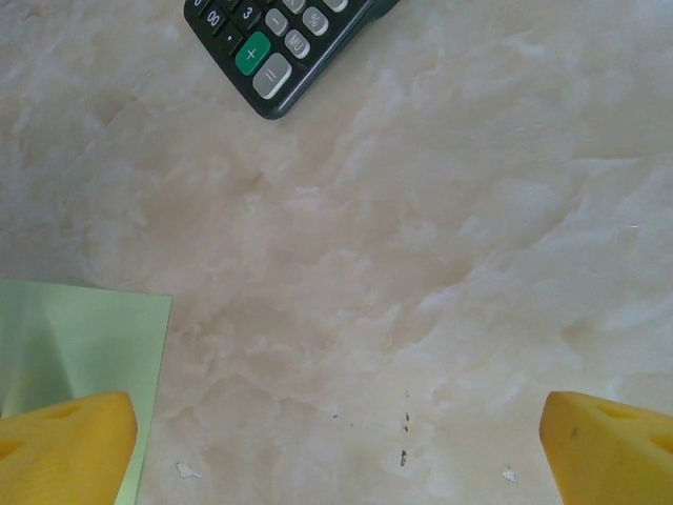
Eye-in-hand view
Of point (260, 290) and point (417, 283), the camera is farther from point (260, 290).
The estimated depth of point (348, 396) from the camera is 183 millimeters.
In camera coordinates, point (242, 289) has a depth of 216 millimeters.
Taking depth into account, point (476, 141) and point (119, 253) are 218 millimeters apart.
